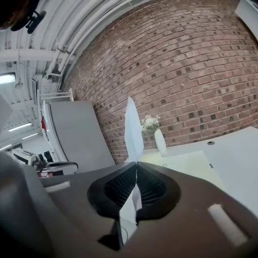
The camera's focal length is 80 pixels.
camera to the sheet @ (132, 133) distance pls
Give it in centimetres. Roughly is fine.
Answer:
12
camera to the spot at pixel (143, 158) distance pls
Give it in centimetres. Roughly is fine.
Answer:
63
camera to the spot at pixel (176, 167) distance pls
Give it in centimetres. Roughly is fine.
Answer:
37
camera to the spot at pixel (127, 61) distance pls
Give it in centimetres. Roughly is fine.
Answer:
60
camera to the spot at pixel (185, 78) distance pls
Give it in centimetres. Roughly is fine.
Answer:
42
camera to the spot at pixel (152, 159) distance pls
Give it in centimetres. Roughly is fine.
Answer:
56
